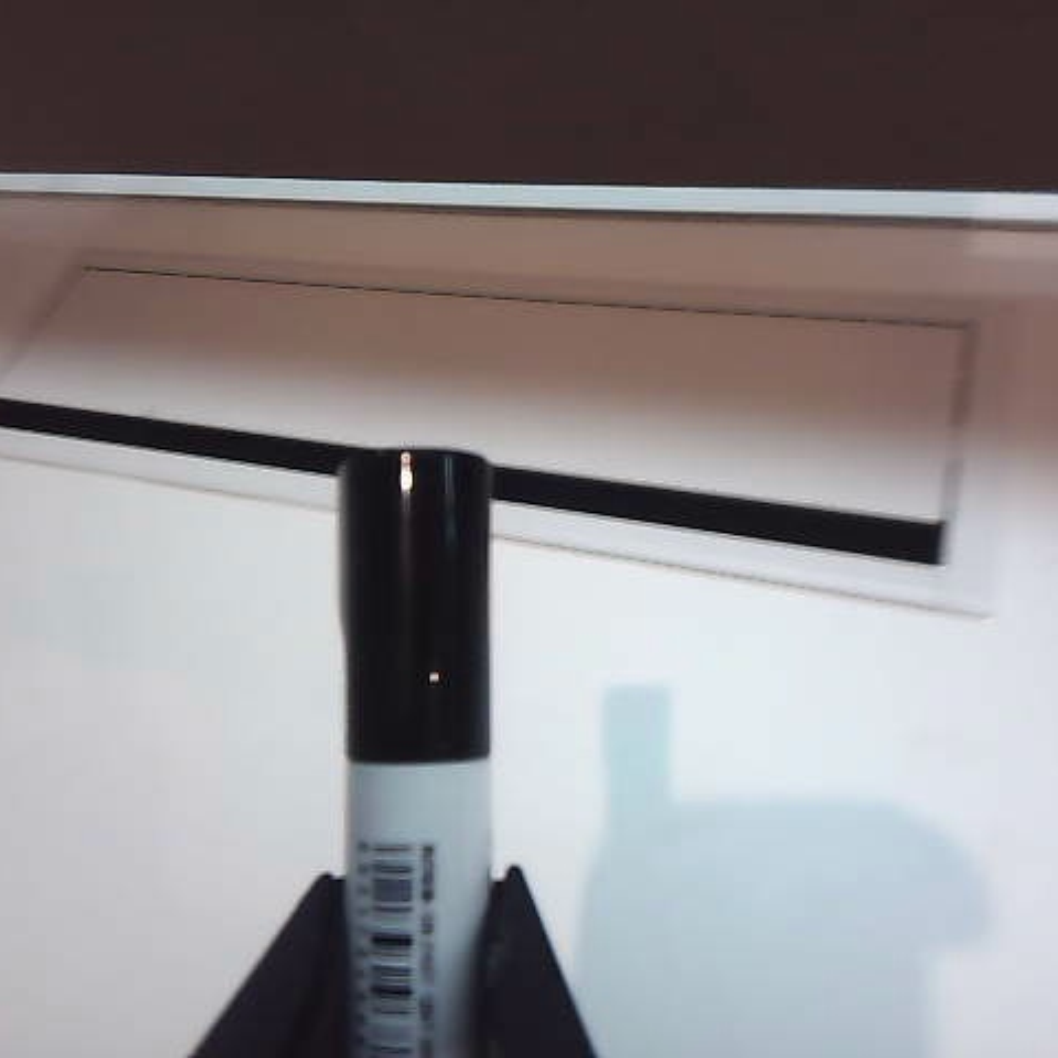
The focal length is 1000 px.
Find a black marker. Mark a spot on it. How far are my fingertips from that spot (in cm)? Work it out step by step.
Where the fingertips would meet: pixel (423, 916), depth ≈ 9.6 cm
Black marker: pixel (413, 664), depth ≈ 9.9 cm
Forward = object depth - fingertip depth = 9.9 - 9.6 = 0.3 cm
Right of the fingertips ≈ -0.1 cm
Down from the fingertips ≈ -2.3 cm
Distance = √(forward² + right² + down²) = √(0.3² + (-0.1)² + (-2.3)²) = 2.3 cm
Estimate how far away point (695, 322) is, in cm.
34.9
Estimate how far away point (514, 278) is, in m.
0.386
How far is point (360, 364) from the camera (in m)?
0.378
